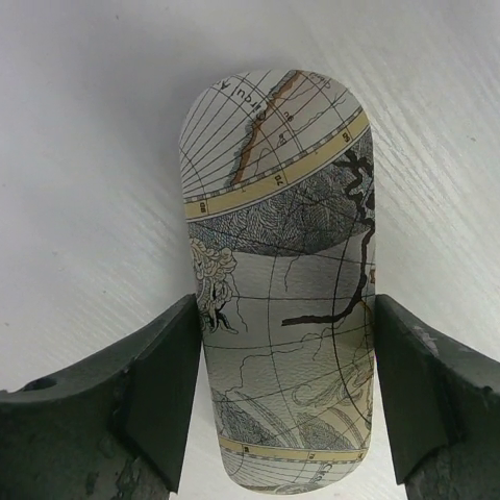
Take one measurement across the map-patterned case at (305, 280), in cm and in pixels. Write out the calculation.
Real size ~ 5.7 cm
Endpoints: (198, 286), (374, 277)
Apparent size = sqrt((374 - 198)**2 + (286 - 277)**2) = 176 px
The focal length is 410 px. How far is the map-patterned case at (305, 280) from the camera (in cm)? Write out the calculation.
Distance from the camera = focal length * real size / apparent size = 410 * 5.7 / 176 = 13.3 cm
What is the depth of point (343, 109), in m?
0.117
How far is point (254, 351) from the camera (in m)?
0.131
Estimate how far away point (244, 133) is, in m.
0.118
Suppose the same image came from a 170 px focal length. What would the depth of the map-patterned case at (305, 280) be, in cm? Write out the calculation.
Distance from the camera = focal length * real size / apparent size = 170 * 5.7 / 176 = 5.5 cm
